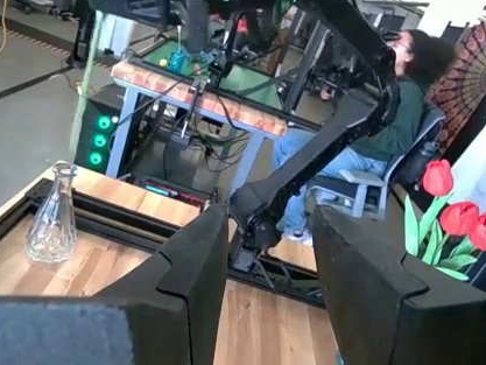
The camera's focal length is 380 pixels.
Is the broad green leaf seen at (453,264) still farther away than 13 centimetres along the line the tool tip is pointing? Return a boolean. true
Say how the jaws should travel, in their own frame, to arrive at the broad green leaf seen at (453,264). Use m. right by 0.238 / down by 0.209 / forward by 0.273
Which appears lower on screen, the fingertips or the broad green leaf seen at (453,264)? the broad green leaf seen at (453,264)
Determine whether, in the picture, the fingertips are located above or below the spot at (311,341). above
